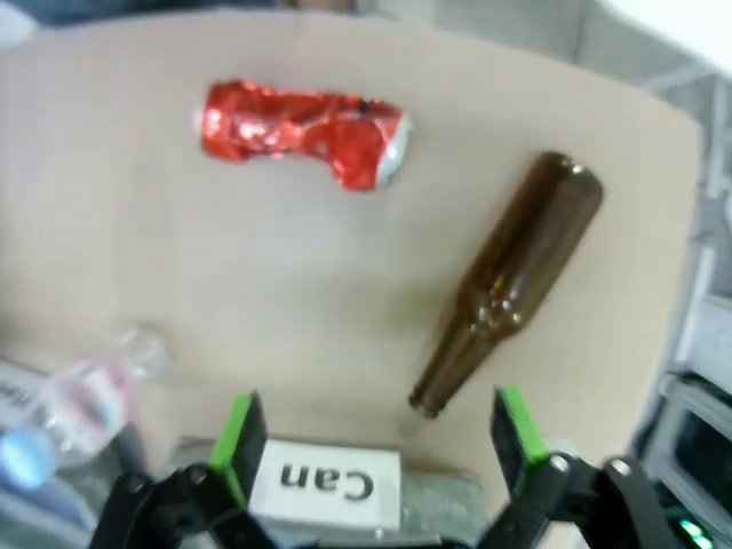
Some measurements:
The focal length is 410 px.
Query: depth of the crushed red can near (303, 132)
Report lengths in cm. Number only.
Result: 23.4
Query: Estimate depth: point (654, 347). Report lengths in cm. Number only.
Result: 30.2
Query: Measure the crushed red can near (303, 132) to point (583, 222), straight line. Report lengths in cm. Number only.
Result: 18.5
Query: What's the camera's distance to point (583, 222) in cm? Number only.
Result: 24.3
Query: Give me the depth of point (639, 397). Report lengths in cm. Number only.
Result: 31.1
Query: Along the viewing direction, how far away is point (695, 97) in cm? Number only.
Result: 27.3
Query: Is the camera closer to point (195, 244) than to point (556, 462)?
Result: no
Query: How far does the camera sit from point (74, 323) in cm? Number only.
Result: 30.9
